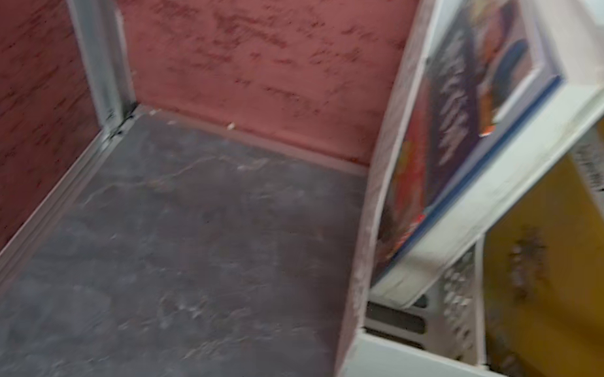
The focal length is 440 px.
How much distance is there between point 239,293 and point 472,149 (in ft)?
0.766

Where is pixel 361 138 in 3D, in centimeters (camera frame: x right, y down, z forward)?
(6.9, -5.5, 51.6)

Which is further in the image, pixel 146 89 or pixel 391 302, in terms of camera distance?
pixel 146 89

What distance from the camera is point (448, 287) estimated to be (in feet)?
1.263

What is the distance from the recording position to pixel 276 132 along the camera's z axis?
21.19 inches

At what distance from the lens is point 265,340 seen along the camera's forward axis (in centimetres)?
37.0

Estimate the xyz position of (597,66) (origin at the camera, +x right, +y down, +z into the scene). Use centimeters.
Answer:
(15.2, -5.9, 22.6)

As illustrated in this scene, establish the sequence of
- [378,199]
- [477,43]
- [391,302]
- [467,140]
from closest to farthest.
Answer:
[467,140], [477,43], [378,199], [391,302]

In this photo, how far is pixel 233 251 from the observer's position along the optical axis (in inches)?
16.56

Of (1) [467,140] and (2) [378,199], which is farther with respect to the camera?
(2) [378,199]

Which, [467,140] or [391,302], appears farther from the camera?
[391,302]

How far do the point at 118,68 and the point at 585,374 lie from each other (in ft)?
1.685

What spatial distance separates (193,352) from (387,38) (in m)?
0.318

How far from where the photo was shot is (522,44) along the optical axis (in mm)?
236

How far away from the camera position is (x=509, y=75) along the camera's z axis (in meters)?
0.238

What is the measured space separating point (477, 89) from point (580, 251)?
11.3 cm

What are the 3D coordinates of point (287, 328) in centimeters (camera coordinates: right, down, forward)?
(-1.3, 11.1, 37.9)

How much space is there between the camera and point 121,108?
540mm

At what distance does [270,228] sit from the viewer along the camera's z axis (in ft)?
1.450

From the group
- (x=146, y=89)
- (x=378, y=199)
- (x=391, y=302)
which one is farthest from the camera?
(x=146, y=89)

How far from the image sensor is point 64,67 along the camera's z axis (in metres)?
0.461

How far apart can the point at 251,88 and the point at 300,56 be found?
0.075m

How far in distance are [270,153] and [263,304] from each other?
0.588ft
